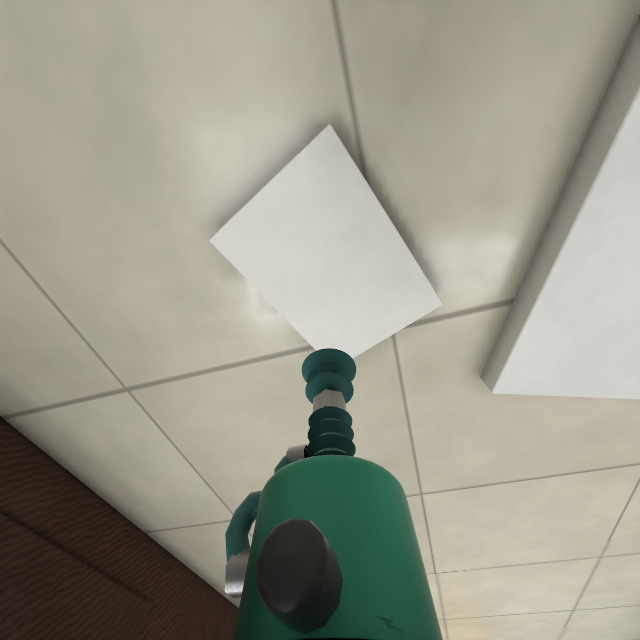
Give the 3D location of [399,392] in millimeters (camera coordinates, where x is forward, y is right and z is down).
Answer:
(421, 125, 114)

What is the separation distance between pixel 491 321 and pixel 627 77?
24.5cm

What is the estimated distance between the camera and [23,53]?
0.760 ft

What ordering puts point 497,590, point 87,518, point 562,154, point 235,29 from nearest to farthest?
point 235,29, point 562,154, point 87,518, point 497,590

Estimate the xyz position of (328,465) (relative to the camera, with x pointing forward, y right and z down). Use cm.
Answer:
(6.3, 0.2, 3.4)

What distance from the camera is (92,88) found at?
0.796 ft

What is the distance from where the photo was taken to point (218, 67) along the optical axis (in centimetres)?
23.5

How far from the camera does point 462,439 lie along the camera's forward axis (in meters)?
0.475

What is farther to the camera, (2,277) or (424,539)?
(424,539)

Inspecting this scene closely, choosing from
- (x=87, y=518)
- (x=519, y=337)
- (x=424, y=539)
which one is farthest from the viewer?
(x=424, y=539)

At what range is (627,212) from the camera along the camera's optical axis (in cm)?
25.7

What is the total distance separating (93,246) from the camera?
313 millimetres

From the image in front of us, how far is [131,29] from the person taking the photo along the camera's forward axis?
0.224 meters

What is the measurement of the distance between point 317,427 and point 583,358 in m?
0.422

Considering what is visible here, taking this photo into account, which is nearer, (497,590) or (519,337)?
(519,337)

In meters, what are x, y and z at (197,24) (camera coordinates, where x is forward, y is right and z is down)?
(0.222, -0.101, -0.245)

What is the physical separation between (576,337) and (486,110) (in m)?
0.279

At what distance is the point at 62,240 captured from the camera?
31.0 centimetres

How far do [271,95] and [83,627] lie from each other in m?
0.883

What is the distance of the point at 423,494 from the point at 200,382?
506mm

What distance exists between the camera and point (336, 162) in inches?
9.58

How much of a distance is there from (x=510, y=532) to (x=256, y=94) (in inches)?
37.87

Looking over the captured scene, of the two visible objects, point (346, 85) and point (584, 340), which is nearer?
point (346, 85)
